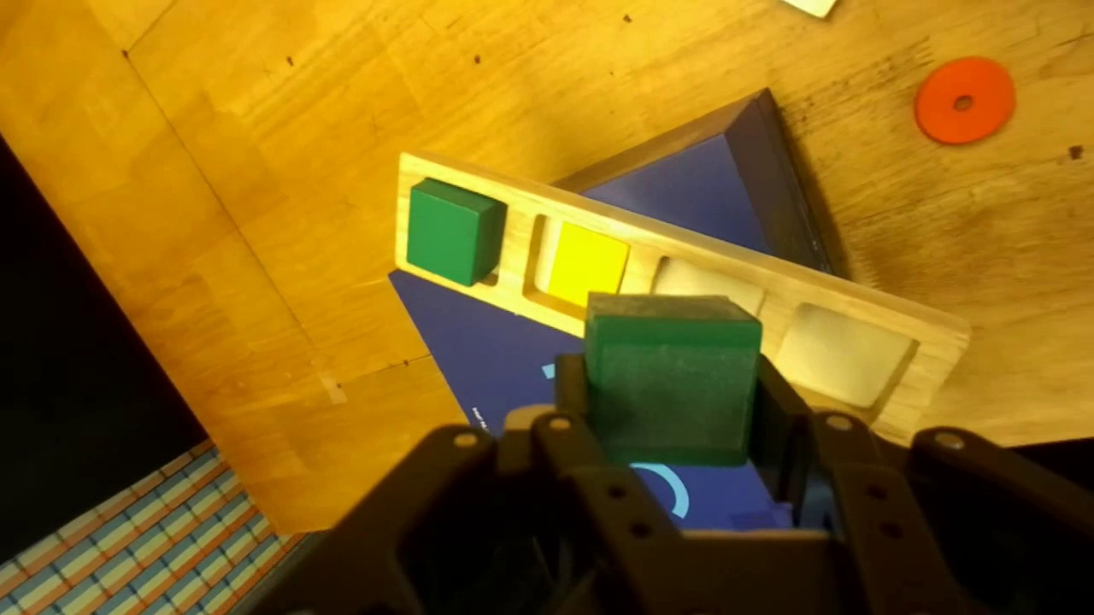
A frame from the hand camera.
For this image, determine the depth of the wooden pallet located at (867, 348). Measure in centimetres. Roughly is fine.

Maybe 22 cm.

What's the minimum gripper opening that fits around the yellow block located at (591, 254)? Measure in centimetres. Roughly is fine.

My estimate is 3 cm.

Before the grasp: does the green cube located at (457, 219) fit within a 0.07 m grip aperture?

yes

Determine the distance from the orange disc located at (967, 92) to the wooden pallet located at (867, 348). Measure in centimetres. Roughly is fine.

That's roughly 14 cm.

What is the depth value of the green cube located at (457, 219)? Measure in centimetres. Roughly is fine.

It's about 24 cm away.

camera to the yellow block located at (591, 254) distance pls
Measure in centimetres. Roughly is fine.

Roughly 24 cm from the viewpoint.

